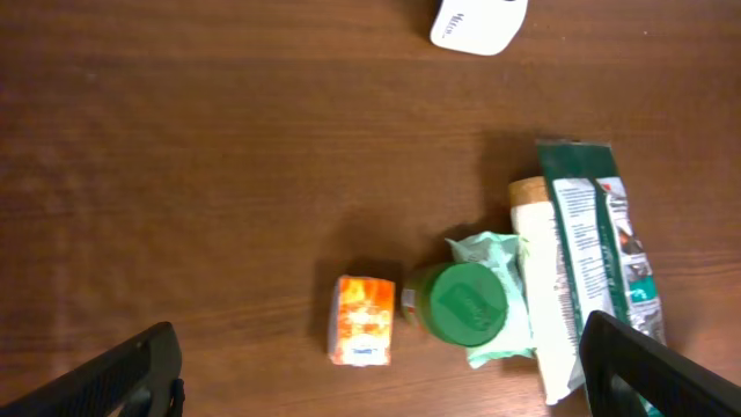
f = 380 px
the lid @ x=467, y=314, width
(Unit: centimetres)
6.4 centimetres.

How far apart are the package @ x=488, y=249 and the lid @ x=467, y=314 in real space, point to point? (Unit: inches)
3.8 inches.

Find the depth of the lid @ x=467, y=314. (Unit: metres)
0.293 metres.

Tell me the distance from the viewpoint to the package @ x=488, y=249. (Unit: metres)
0.370 metres.

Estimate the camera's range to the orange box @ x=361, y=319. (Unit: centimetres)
33.0 centimetres.

